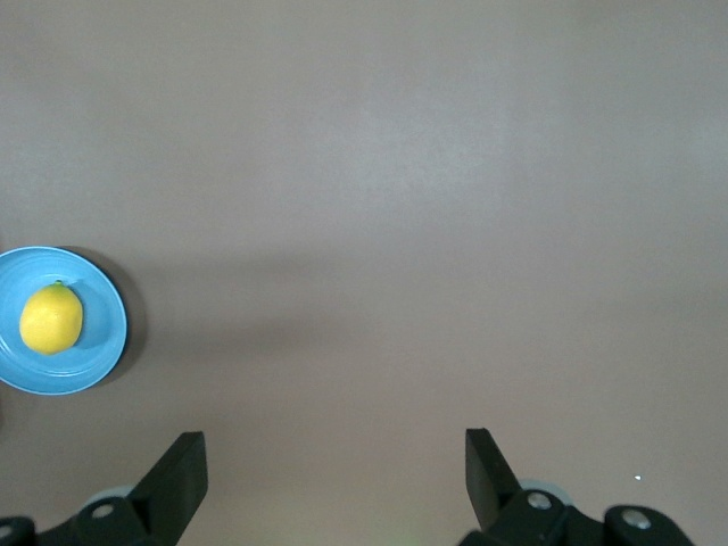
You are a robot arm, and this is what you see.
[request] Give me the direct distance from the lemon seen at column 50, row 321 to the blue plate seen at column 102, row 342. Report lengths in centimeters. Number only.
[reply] 7.7
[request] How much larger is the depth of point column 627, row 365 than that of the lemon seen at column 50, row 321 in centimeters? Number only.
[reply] 11.9
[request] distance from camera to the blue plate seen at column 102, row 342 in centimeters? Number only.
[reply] 59.4
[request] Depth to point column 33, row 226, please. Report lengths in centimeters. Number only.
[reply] 56.8
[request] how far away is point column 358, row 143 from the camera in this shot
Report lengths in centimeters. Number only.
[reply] 57.2
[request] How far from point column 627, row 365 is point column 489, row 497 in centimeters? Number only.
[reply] 64.1
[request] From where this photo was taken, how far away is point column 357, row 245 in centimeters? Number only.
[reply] 59.5
